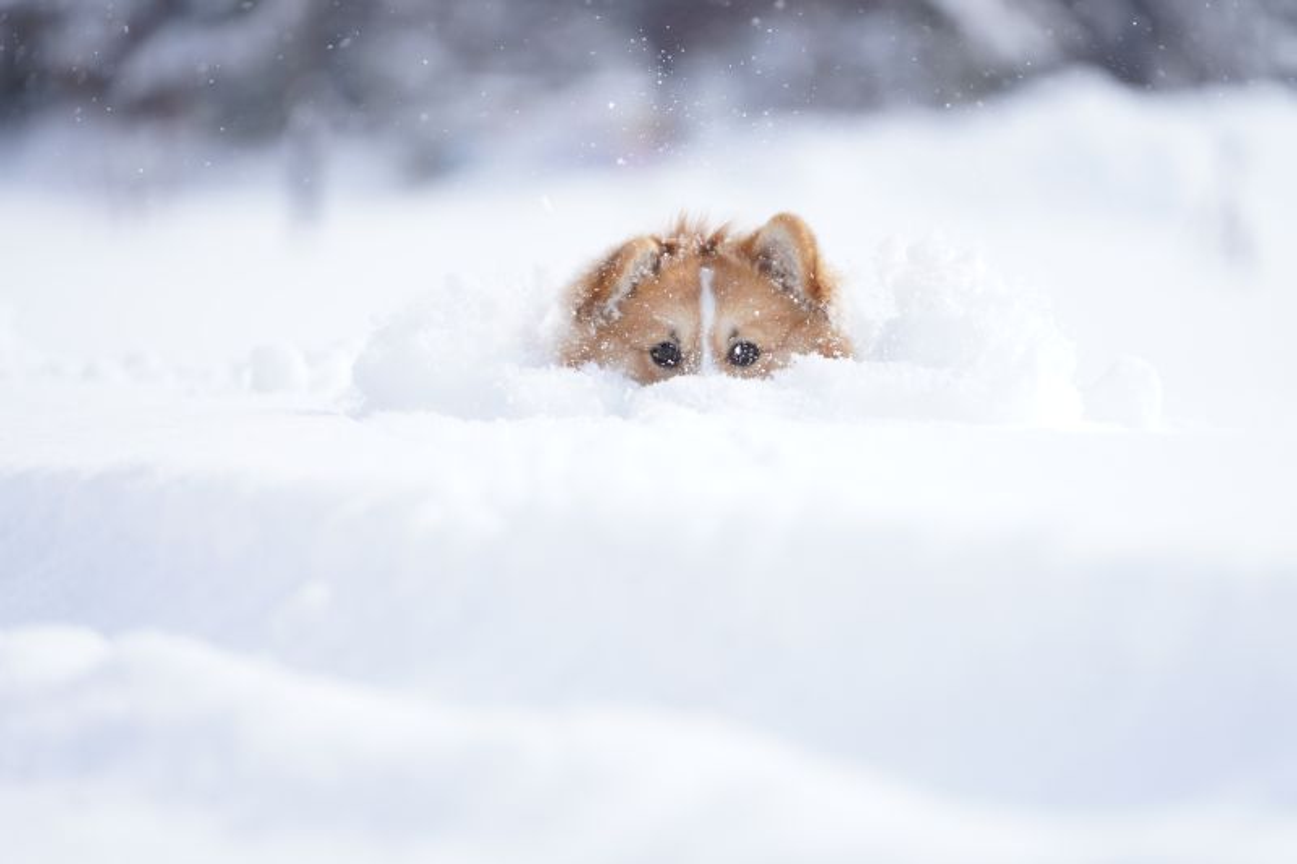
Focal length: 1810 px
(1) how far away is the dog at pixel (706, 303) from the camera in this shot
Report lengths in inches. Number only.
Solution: 42.7
